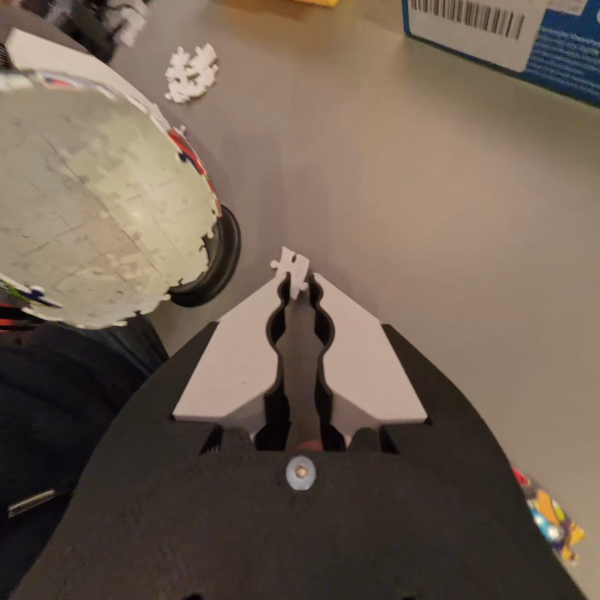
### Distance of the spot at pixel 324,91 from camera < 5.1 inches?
no

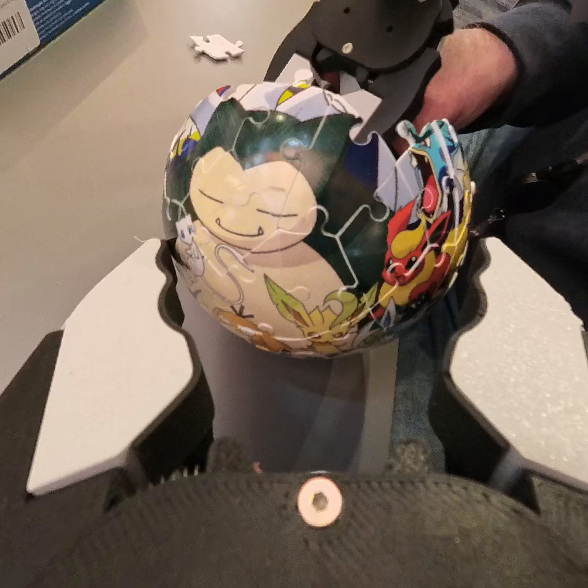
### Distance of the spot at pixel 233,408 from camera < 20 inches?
yes

